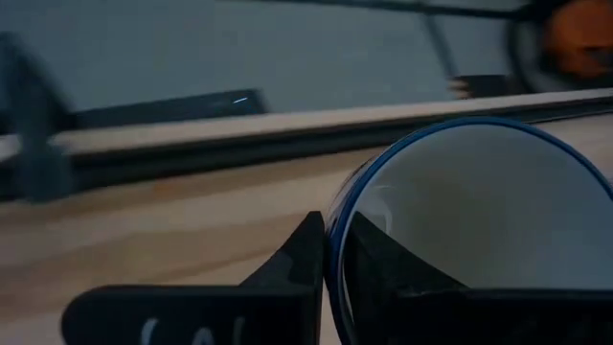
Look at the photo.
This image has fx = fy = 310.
| camera-to-point at <125, 269> distance | 19.0 cm |
| closest between the point at <82, 288> and the point at <471, 107> | the point at <82, 288> |
| the point at <92, 156> camera distance | 19.0 cm |
| depth of the point at <104, 168> | 19.3 cm |
| measured depth of the point at <239, 235> | 21.9 cm |
| range to the point at <164, 232> | 20.4 cm |
| the point at <125, 269> distance from the point at <239, 235> | 7.2 cm |
